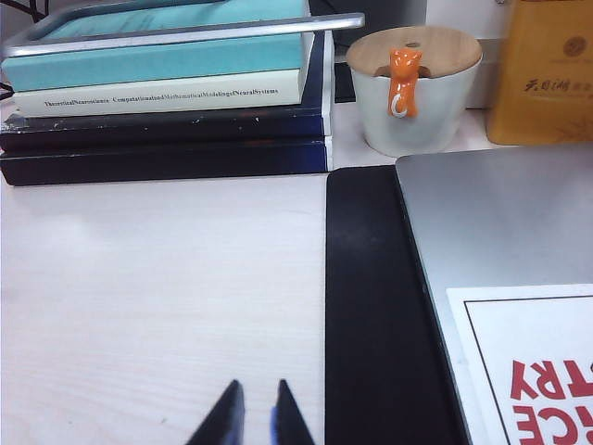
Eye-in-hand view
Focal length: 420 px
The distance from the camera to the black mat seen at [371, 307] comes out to 24 cm.
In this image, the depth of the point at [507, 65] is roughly 33 cm.
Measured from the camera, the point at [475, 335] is 20 cm away.
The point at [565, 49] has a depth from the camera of 31 cm.
